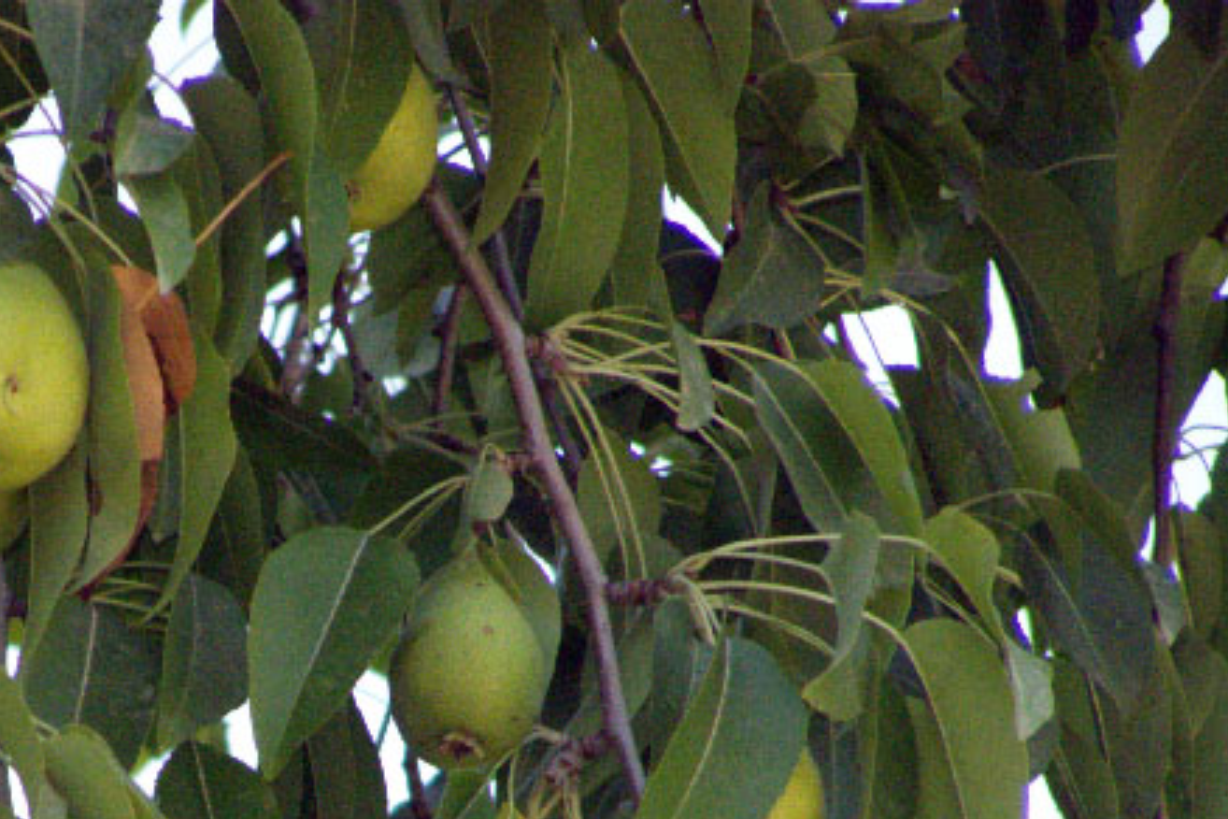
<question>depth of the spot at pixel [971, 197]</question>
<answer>121.9 cm</answer>
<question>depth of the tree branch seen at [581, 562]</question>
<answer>105.6 cm</answer>
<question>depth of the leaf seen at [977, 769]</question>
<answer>102.2 cm</answer>
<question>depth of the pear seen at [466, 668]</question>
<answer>104.0 cm</answer>
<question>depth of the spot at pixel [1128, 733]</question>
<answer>118.5 cm</answer>
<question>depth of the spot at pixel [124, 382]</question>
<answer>98.1 cm</answer>
